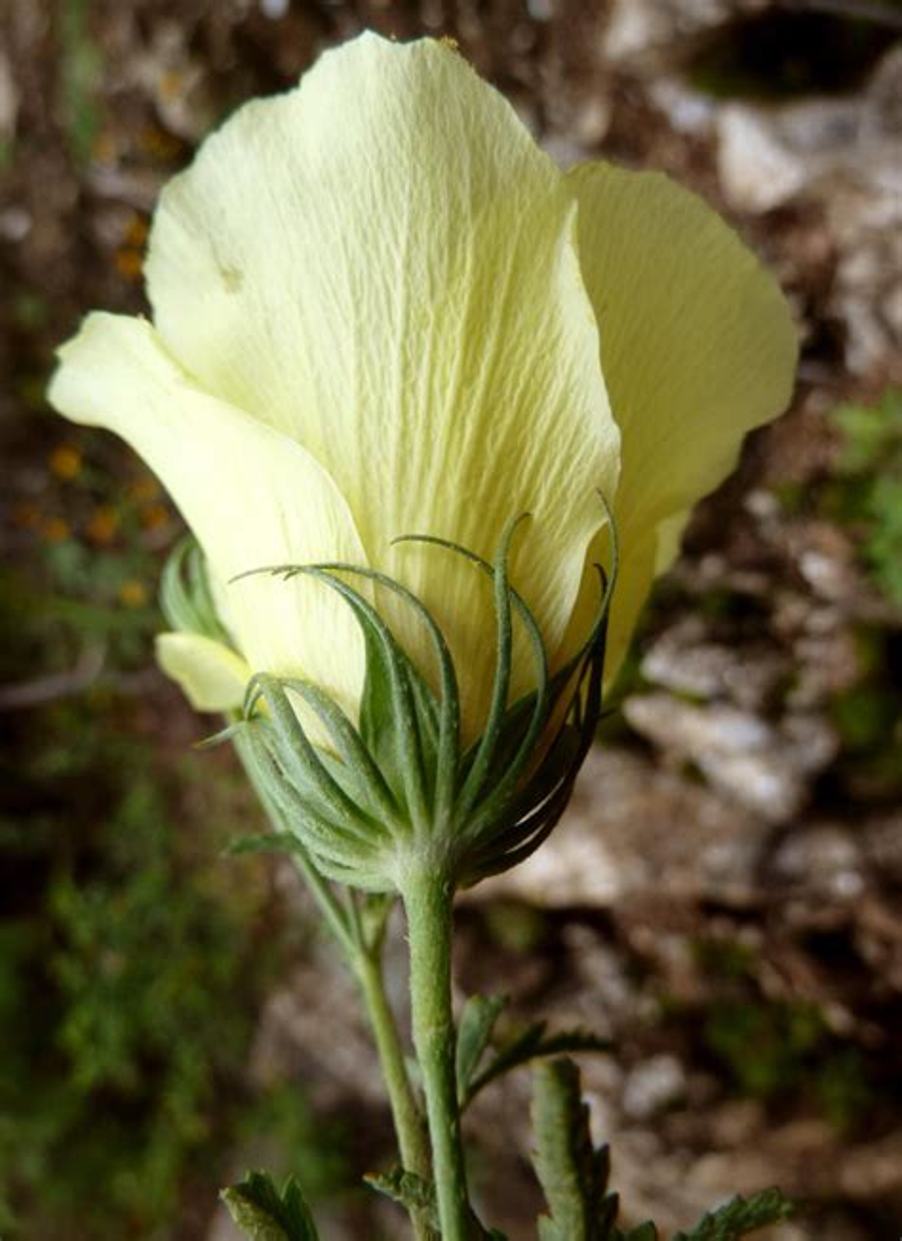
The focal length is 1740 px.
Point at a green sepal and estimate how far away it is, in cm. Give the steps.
Position in the image: (389, 699)
Endpoints: (337, 564), (427, 823)
Span in the image = sqrt((427 - 337)^2 + (823 - 564)^2) = 274 px
True span ≈ 2.3 cm
Distance = focal length * true span / span in the image = 1740 * 2.3 / 274 = 14.6 cm
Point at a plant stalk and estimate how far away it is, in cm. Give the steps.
Position in the image: (436, 1044)
Endpoints: (421, 872), (455, 1238)
Span in the image = sqrt((455 - 421)^2 + (1238 - 872)^2) = 368 px
True span ≈ 2.8 cm
Distance = focal length * true span / span in the image = 1740 * 2.8 / 368 = 13.2 cm
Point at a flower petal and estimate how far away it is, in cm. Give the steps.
Position in the image: (406, 320)
Endpoints: (297, 92), (554, 646)
Span in the image = sqrt((554 - 297)^2 + (646 - 92)^2) = 611 px
True span ≈ 5.1 cm
Distance = focal length * true span / span in the image = 1740 * 5.1 / 611 = 14.5 cm
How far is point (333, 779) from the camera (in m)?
0.144
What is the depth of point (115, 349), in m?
0.153
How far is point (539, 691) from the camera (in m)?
0.142
